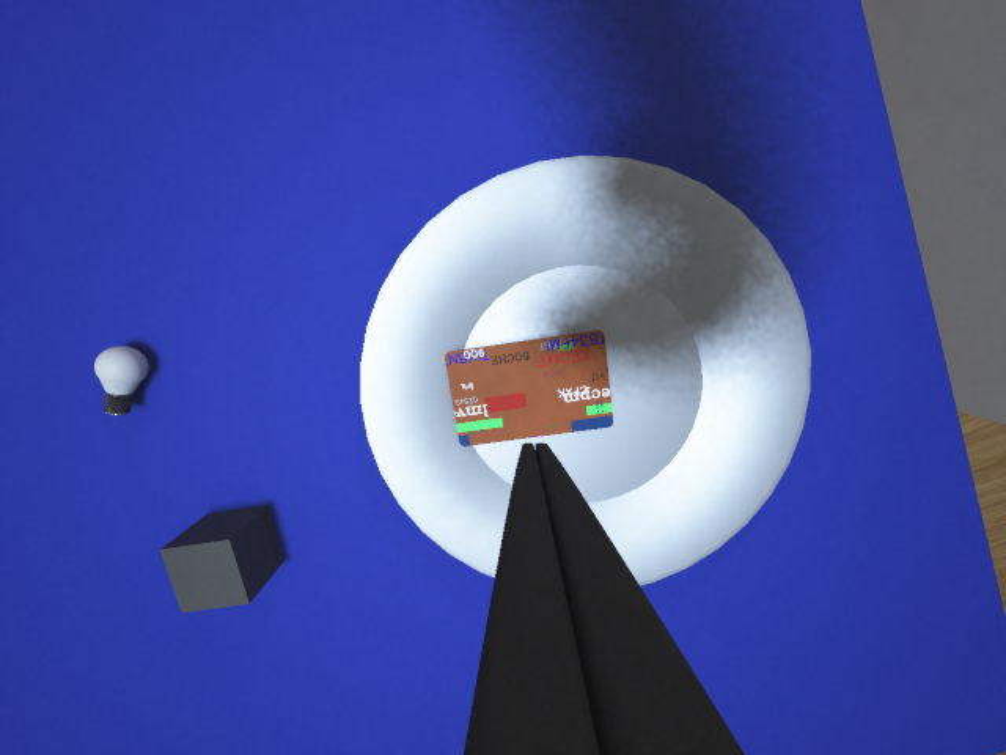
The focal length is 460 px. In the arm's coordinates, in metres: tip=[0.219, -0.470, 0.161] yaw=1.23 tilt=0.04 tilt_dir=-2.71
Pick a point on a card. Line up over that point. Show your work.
Card: at (530, 389)
Where the gripper would land: (524, 374)
Gap right in the image ≈ 0.003 m
Gap up in the image ≈ -0.008 m
Image right, in the arm's axes = (cos(yaw), sin(yaw)) = (cos(1.23), sin(1.23)) = (0.334, 0.942)
Image up, in the arm's axes = (-sin(yaw), cos(yaw)) = (-0.942, 0.334)
Move = gap right × image right + gap up × image up = 0.003 × (0.334, 0.942) + (-0.008) × (-0.942, 0.334) = (0.009, 0.000) m
New position = tip + move = (0.219, -0.470) + (0.009, 0.000) = (0.228, -0.470) m
Distance to move = √(0.009² + 0.000²) = 0.009 m
Lined up before moving (within 0.02 m)? 0.009 < 0.02, so yes
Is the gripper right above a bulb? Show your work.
Bulb: at (120, 376)
Where the gripper would land: (524, 374)
Gap right in the image ≈ -0.211 m
Gap up in the image ≈ -0.001 m
Image right, in the arm's axes = (cos(yaw), sin(yaw)) = (cos(1.23), sin(1.23)) = (0.334, 0.942)
Image up, in the arm's axes = (-sin(yaw), cos(yaw)) = (-0.942, 0.334)
Move = gap right × image right + gap up × image up = -0.211 × (0.334, 0.942) + (-0.001) × (-0.942, 0.334) = (-0.070, -0.199) m
New position = tip + move = (0.219, -0.470) + (-0.070, -0.199) = (0.149, -0.669) m
Distance to move = √((-0.070)² + (-0.199)²) = 0.211 m
Lined up (within 0.02 m)? 0.211 ≥ 0.02, so no
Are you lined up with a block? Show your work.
Block: at (223, 559)
Where the gripper would land: (524, 374)
Gap right in the image ≈ -0.157 m
Gap up in the image ≈ -0.094 m
Image right, in the arm's axes = (cos(yaw), sin(yaw)) = (cos(1.23), sin(1.23)) = (0.334, 0.942)
Image up, in the arm's axes = (-sin(yaw), cos(yaw)) = (-0.942, 0.334)
Move = gap right × image right + gap up × image up = -0.157 × (0.334, 0.942) + (-0.094) × (-0.942, 0.334) = (0.036, -0.179) m
New position = tip + move = (0.219, -0.470) + (0.036, -0.179) = (0.255, -0.649) m
Distance to move = √(0.036² + (-0.179)²) = 0.183 m
Lined up (within 0.02 m)? 0.183 ≥ 0.02, so no
